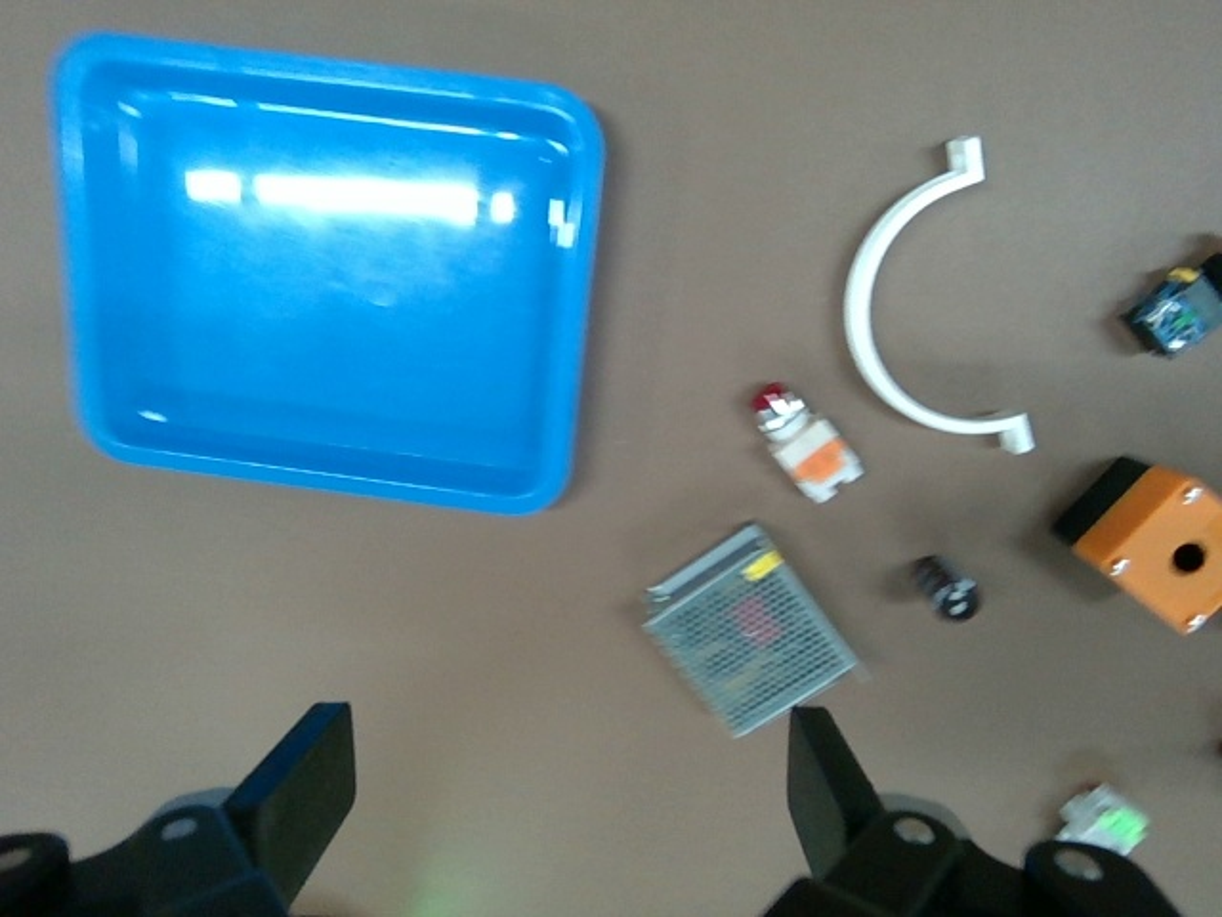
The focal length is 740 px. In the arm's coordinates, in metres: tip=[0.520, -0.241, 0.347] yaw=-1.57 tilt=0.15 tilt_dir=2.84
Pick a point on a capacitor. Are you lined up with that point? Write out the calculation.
Capacitor: at (944, 589)
Going straight down, the gripper lands at: (624, 441)
Gap right in the picture ≈ 0.205 m
Gap up in the picture ≈ -0.090 m
Picture right, in the arm's axes = (cos(yaw), sin(yaw)) = (cos(-1.57), sin(-1.57)) = (0.001, -1.000)
Picture up, in the arm's axes = (-sin(yaw), cos(yaw)) = (1.000, 0.001)
Move = gap right · picture right + gap up · picture up = 0.205 · (0.001, -1.000) + (-0.090) · (1.000, 0.001) = (-0.090, -0.205) m
New position = tip + move = (0.520, -0.241) + (-0.090, -0.205) = (0.430, -0.446) m
Length of the move = √((-0.090)² + (-0.205)²) = 0.224 m
Lined up (within 0.02 m)? 0.224 ≥ 0.02, so no
